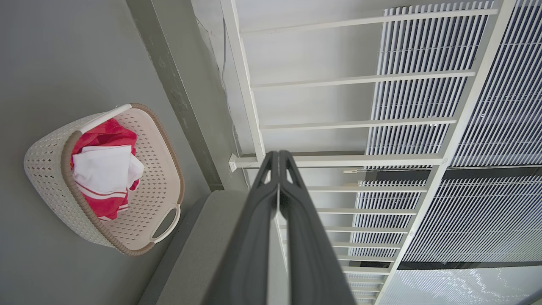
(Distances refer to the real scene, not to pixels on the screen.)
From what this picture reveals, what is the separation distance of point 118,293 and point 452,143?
1206mm

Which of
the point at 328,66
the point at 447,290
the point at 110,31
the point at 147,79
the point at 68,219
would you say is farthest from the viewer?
the point at 447,290

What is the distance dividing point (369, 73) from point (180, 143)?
0.857 meters

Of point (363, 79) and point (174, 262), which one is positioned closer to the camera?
point (174, 262)

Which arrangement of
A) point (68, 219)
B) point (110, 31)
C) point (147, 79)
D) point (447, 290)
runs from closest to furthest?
point (68, 219), point (110, 31), point (147, 79), point (447, 290)

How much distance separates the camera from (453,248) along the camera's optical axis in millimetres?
1226

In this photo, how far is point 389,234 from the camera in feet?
3.890

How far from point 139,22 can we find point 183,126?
0.341m

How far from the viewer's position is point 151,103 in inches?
24.05

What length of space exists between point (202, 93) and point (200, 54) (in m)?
0.148

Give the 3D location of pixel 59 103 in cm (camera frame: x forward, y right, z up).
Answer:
(36.9, -40.0, 7.7)

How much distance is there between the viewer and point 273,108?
3.560 ft

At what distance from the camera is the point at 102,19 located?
1.503 feet

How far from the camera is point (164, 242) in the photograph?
619 millimetres

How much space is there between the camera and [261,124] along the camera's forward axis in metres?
1.146

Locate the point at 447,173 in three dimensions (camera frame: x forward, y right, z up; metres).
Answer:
(0.948, 0.853, -0.141)

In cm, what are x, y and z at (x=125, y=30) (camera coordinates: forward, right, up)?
(52.2, -38.0, 30.0)

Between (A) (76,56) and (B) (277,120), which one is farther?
(B) (277,120)

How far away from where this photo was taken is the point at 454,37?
0.639m

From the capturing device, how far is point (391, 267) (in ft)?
3.957

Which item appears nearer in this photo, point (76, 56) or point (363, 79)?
point (76, 56)

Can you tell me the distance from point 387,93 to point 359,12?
0.333 meters

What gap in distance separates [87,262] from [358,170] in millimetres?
1007
